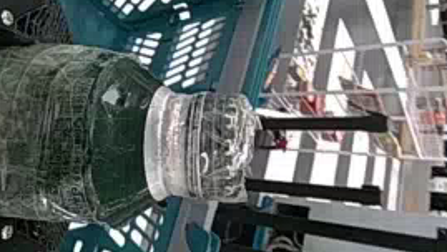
Prompt: Range to the point at (x=292, y=244)? Give it in inches.
Response: Looking through the camera, the point at (x=292, y=244) is about 81.1 inches away.

Prompt: Range to the point at (x=163, y=70)? Give it in inches.
Response: Looking through the camera, the point at (x=163, y=70) is about 16.4 inches away.

Prompt: Range to the point at (x=170, y=68)? Give it in inches.
Response: Looking through the camera, the point at (x=170, y=68) is about 16.4 inches away.

Prompt: Range to the point at (x=133, y=228)? Give it in inches.
Response: Looking through the camera, the point at (x=133, y=228) is about 13.1 inches away.

Prompt: Range to the point at (x=316, y=1)? Give it in inches.
Response: Looking through the camera, the point at (x=316, y=1) is about 123.6 inches away.

Prompt: Range to the point at (x=110, y=30)? Give it in inches.
Response: Looking through the camera, the point at (x=110, y=30) is about 19.4 inches away.

